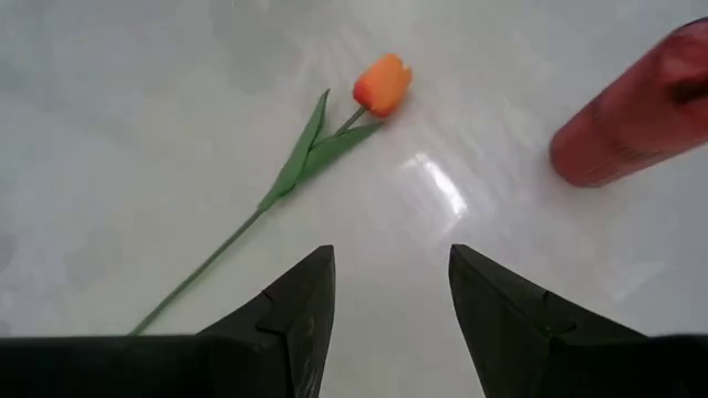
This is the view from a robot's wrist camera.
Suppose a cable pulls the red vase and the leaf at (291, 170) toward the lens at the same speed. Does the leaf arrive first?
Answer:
no
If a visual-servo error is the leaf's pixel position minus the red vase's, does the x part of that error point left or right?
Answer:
left
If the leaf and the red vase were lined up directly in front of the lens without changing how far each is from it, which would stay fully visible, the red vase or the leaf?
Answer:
the red vase
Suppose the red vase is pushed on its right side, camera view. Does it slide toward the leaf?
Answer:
yes
